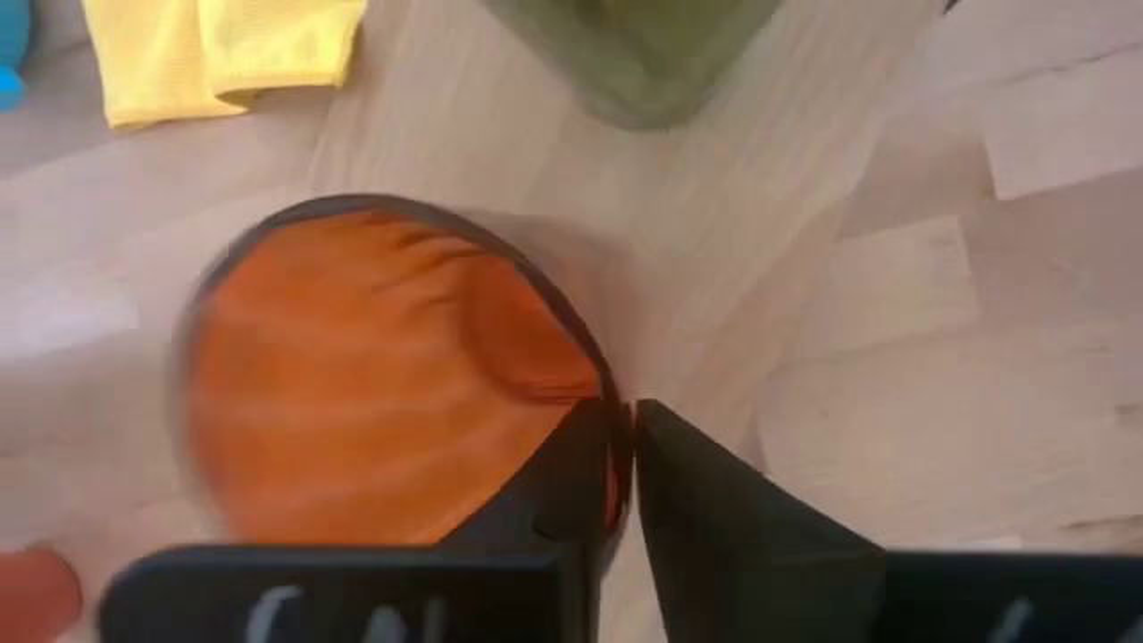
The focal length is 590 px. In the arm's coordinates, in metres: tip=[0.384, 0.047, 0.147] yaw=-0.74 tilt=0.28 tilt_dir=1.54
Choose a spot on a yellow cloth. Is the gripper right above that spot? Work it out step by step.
Yellow cloth: at (188, 52)
Going straight down, the gripper lands at: (656, 322)
Gap right in the image ≈ -0.216 m
Gap up in the image ≈ 0.117 m
Image right, in the arm's axes = (cos(yaw), sin(yaw)) = (cos(-0.74), sin(-0.74)) = (0.738, -0.674)
Image up, in the arm's axes = (-sin(yaw), cos(yaw)) = (0.674, 0.738)
Move = gap right × image right + gap up × image up = -0.216 × (0.738, -0.674) + 0.117 × (0.674, 0.738) = (-0.081, 0.232) m
New position = tip + move = (0.384, 0.047) + (-0.081, 0.232) = (0.303, 0.279) m
Distance to move = √((-0.081)² + 0.232²) = 0.246 m
Lined up (within 0.02 m)? 0.246 ≥ 0.02, so no
